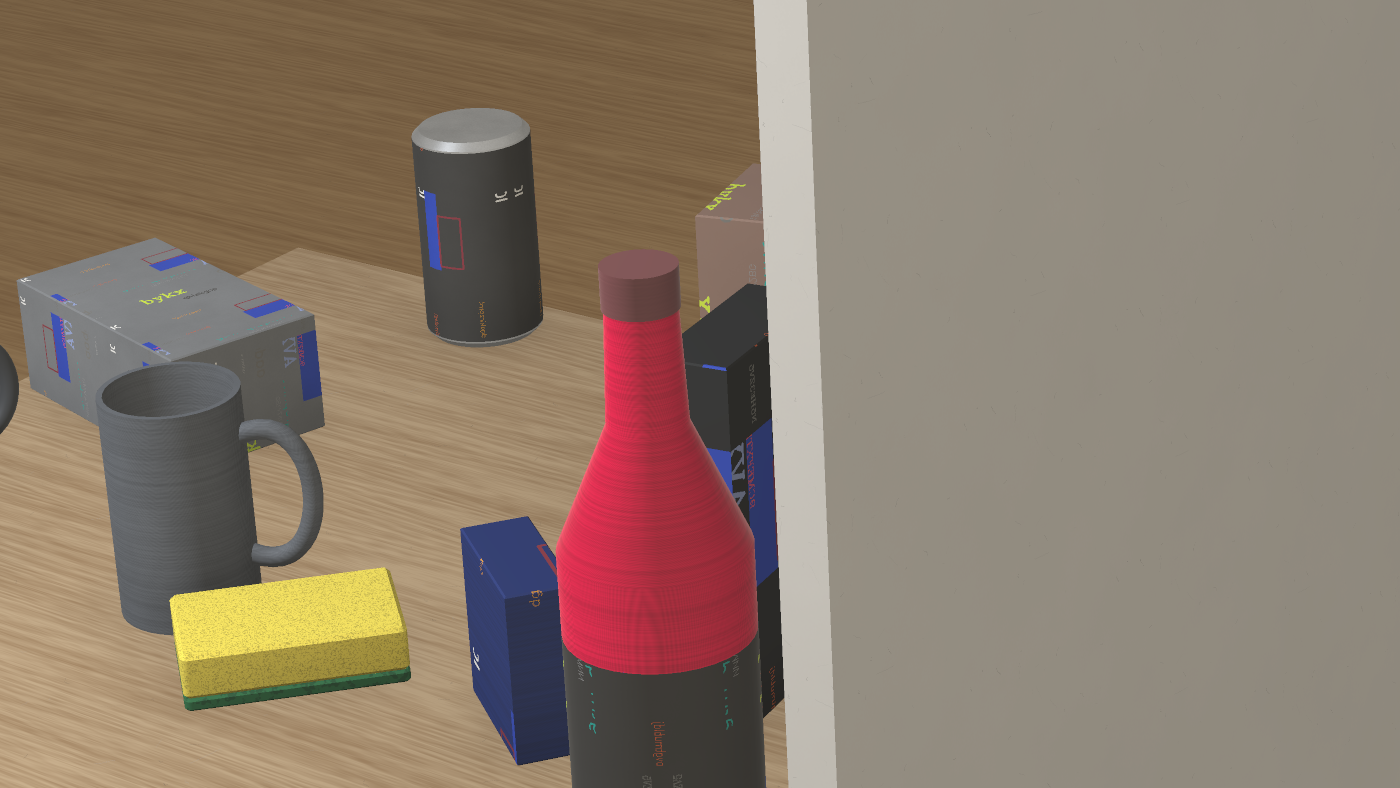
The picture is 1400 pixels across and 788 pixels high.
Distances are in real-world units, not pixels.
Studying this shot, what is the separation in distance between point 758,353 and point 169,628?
0.35 metres

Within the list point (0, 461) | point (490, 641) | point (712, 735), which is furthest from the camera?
point (0, 461)

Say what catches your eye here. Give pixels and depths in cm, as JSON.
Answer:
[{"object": "mug", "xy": [189, 486], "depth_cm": 174.7}]

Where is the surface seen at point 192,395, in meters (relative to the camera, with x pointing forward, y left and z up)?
(1.798, 0.246, -0.001)

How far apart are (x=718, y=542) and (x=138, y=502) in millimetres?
452

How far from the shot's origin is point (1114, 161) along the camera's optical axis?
4.288ft

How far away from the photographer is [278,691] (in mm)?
1710

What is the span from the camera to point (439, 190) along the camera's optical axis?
6.726ft

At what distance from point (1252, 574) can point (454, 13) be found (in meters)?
3.45

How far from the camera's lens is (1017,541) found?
130.5 cm

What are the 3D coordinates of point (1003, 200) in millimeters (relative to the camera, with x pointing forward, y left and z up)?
(1250, -102, 65)

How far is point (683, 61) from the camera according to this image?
460.3cm

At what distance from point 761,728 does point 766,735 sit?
21.9 centimetres

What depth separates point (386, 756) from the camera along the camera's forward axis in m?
1.66

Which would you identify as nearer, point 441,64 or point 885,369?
point 885,369

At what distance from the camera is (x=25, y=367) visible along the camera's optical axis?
3.80m

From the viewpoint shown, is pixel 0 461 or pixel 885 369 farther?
pixel 0 461

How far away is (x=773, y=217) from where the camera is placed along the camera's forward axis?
3.829 ft
